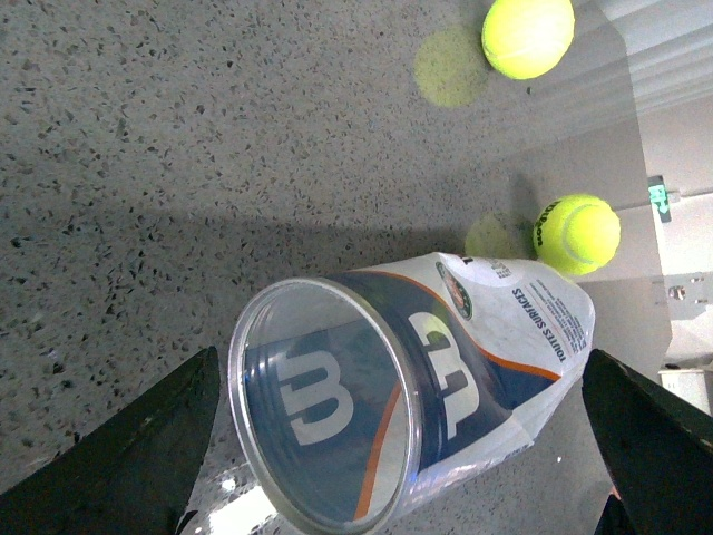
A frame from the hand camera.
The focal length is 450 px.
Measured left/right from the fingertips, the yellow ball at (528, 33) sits twelve centimetres right.
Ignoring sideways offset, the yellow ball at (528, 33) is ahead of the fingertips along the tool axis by twenty-eight centimetres.
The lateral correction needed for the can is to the right.
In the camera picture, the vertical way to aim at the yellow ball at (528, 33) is up.
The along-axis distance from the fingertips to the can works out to three centimetres.
